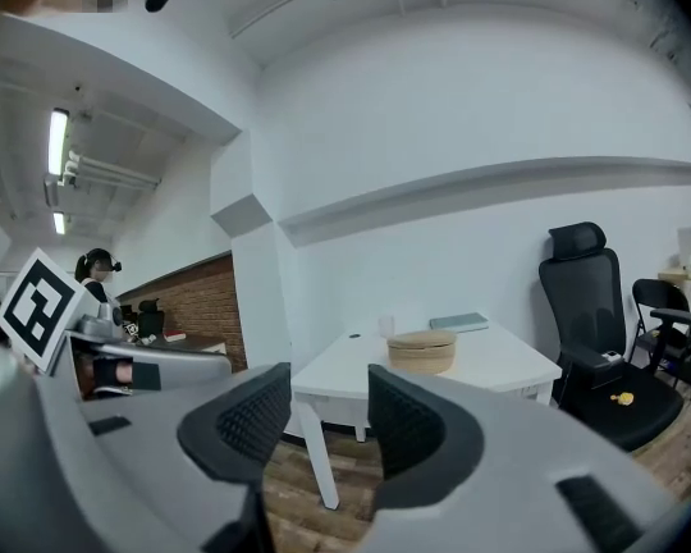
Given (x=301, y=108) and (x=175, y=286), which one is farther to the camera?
(x=175, y=286)

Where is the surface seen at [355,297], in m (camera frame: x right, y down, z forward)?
(0.057, 0.124, 1.129)

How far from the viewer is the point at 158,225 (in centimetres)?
179.0

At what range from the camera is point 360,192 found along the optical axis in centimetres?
94.4

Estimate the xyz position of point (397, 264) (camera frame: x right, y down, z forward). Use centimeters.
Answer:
(28.5, -6.6, 105.0)

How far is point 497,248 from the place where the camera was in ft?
2.881

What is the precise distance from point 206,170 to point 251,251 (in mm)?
1156

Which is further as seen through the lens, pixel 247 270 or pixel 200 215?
pixel 200 215

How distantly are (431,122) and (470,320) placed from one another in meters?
1.015

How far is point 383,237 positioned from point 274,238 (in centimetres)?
63.4

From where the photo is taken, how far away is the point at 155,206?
185.3 cm

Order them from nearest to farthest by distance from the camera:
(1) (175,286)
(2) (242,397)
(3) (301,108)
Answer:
1. (2) (242,397)
2. (3) (301,108)
3. (1) (175,286)

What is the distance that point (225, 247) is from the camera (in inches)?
52.22

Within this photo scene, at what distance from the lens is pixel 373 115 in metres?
0.905

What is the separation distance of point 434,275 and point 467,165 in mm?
573

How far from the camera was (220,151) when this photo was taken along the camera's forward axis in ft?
3.474

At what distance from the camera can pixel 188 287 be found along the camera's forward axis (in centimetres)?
173.2

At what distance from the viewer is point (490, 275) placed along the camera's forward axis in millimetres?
893

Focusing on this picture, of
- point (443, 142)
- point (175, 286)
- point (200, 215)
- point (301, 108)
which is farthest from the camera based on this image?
point (175, 286)

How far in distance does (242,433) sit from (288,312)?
1.073 meters

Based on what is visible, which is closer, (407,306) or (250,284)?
(407,306)

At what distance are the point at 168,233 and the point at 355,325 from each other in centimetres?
230.6

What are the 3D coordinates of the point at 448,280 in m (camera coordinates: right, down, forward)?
(0.543, 0.025, 0.966)
